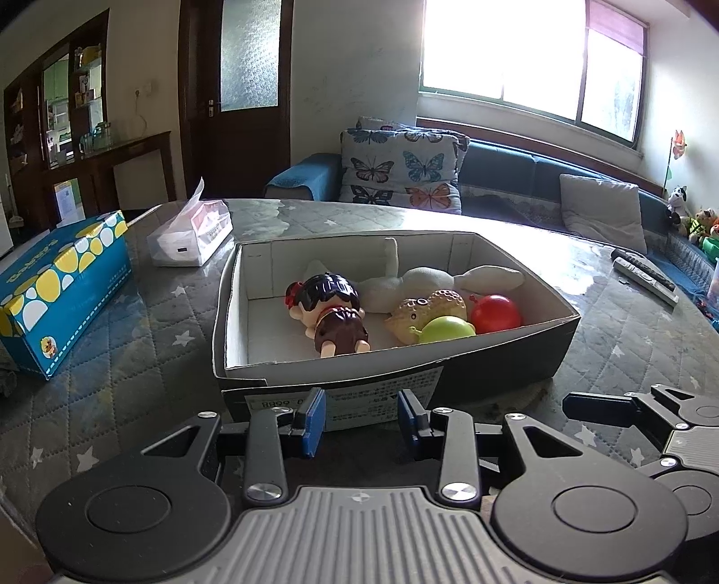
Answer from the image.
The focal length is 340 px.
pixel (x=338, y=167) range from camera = 5.3 ft
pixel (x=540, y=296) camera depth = 0.9 ft
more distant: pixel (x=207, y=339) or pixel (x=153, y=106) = Pixel (x=153, y=106)
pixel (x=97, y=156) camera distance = 4.5 ft
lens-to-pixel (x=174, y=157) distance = 6.6 ft
